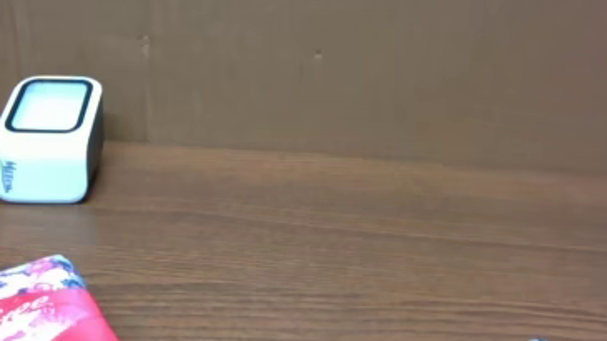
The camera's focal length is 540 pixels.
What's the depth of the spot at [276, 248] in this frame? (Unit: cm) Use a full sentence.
From the viewpoint of this photo, the spot at [276, 248] is 45.6 centimetres away.
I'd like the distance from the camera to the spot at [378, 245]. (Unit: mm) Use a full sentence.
Measured from the camera, the spot at [378, 245] is 476 millimetres away.
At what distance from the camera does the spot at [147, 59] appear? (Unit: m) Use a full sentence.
The distance between the lens and the spot at [147, 59] is 0.599 metres.
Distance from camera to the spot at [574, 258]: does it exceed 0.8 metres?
Nope.
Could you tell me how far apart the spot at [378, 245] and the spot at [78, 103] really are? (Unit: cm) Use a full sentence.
Measured point to point, the spot at [378, 245] and the spot at [78, 103] are 31.5 centimetres apart.
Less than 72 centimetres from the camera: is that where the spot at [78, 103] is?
Yep.
